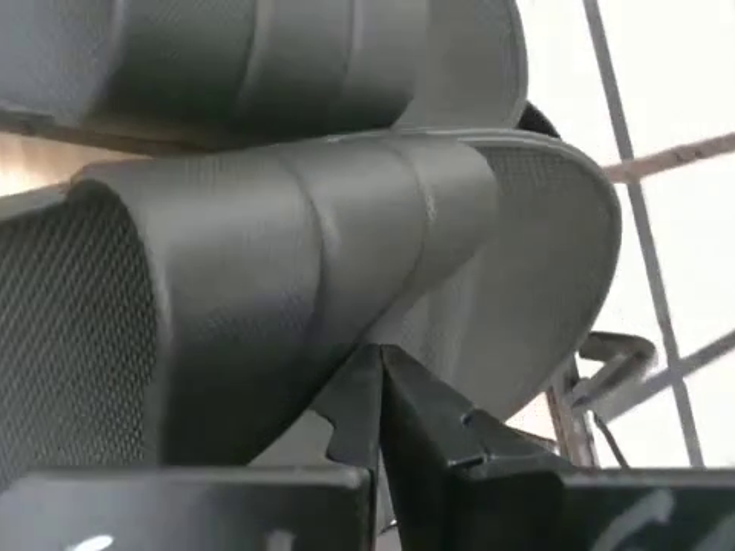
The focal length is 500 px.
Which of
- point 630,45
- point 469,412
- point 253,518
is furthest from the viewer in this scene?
point 630,45

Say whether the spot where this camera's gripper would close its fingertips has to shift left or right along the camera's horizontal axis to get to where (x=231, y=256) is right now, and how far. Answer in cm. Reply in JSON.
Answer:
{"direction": "left", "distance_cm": 2.7}

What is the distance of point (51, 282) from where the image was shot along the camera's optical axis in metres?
0.091

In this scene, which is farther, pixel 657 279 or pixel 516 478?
pixel 657 279

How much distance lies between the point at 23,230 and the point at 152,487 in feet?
0.249

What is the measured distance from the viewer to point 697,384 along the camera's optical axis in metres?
1.920

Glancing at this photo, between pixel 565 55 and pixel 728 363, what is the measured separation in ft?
4.405

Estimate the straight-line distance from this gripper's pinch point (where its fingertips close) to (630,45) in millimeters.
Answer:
2100

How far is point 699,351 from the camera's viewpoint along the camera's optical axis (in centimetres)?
193.0

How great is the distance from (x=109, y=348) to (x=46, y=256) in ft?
0.071

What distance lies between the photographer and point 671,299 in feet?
6.105

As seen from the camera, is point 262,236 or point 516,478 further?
point 262,236

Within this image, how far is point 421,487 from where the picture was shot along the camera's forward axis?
73 millimetres

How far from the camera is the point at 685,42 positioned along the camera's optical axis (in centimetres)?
195.7

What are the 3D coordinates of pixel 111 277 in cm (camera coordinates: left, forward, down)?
(5.0, 9.3, 0.0)

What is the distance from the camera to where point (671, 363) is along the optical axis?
1.851 metres

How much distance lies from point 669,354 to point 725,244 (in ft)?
1.773

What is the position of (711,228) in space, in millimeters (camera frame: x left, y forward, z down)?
(-1305, 1992, -178)

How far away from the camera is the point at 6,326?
0.090 meters

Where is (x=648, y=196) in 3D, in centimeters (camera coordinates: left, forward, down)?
(-98.1, 182.0, -27.6)

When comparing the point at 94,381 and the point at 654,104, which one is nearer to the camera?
the point at 94,381

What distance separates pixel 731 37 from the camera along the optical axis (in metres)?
2.096

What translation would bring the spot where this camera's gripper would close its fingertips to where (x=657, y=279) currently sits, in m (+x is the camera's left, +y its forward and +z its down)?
(-1.018, 1.722, -0.006)

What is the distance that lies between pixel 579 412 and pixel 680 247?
1.799 metres

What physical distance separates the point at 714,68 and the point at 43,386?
2.541 meters

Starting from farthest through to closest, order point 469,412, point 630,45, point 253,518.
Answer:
point 630,45
point 469,412
point 253,518

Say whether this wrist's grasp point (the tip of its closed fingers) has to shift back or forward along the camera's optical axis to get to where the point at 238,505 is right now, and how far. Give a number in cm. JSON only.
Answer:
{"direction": "back", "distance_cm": 7.4}
